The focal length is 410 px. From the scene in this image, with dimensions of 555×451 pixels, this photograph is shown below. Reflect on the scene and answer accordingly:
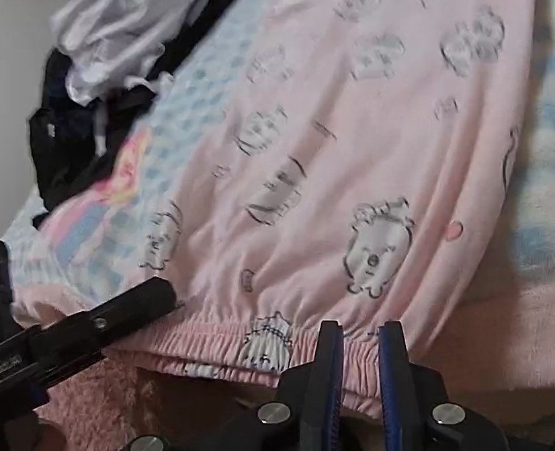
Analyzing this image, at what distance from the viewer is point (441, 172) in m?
0.149

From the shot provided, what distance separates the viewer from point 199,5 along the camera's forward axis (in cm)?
55.3

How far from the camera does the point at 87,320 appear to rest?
17.1cm

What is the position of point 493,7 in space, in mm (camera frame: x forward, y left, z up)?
(173, -107, 116)

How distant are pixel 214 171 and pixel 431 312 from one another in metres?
0.178

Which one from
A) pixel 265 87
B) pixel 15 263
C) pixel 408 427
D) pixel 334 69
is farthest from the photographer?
pixel 15 263

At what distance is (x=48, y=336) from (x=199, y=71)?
1.249 ft

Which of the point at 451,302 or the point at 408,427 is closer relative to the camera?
the point at 408,427

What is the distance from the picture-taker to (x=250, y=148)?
27.0 cm

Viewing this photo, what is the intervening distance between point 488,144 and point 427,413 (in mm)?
110

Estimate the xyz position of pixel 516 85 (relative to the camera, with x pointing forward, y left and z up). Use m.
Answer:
(0.144, -0.097, 0.059)

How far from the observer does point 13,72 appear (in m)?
2.051

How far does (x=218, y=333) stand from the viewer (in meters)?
0.185

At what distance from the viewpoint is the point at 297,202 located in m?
0.205

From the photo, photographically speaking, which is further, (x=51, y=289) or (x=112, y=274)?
(x=51, y=289)

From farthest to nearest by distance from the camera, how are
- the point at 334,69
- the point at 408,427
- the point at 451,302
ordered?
the point at 334,69, the point at 451,302, the point at 408,427

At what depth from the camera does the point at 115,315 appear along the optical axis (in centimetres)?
17.7

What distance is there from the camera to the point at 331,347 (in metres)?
0.108

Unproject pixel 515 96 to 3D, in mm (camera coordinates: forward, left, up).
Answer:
(143, -95, 54)

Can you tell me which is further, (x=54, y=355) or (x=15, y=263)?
(x=15, y=263)

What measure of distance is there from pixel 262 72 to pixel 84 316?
0.821 feet

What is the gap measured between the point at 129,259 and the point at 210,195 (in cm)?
13.3

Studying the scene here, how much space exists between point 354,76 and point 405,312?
15.5cm
